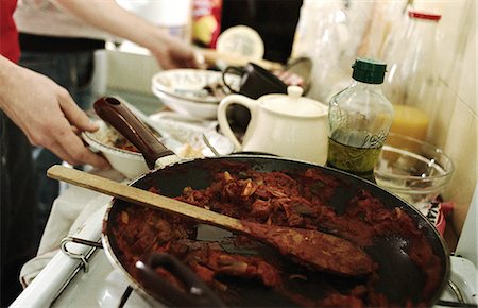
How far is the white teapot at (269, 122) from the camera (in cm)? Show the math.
Opposite edges: (217, 108), (328, 129)
Actual size ≈ 18.2 cm
Size in pixels = √((328 - 217)² + (129 - 108)²) = 113 px
Focal length ≈ 510 px
Distance from the camera = focal length × actual size / size in pixels = 510 × 18.2 / 113 = 82.1 cm
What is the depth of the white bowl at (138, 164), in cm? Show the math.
Opposite edges: (90, 147), (231, 149)
Actual size ≈ 25.3 cm
Size in pixels = √((231 - 90)² + (149 - 147)²) = 141 px
Distance from the camera = focal length × actual size / size in pixels = 510 × 25.3 / 141 = 91.5 cm
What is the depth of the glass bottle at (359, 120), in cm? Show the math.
Opposite edges: (374, 61), (344, 171)
Actual size ≈ 16.6 cm
Size in pixels = √((374 - 344)² + (171 - 61)²) = 114 px
Distance from the camera = focal length × actual size / size in pixels = 510 × 16.6 / 114 = 74.3 cm
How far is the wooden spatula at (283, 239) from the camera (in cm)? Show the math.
Opposite edges: (52, 166), (372, 272)
Actual size ≈ 37.8 cm
Size in pixels = √((372 - 52)² + (272 - 166)²) = 337 px
Distance from the camera = focal length × actual size / size in pixels = 510 × 37.8 / 337 = 57.2 cm
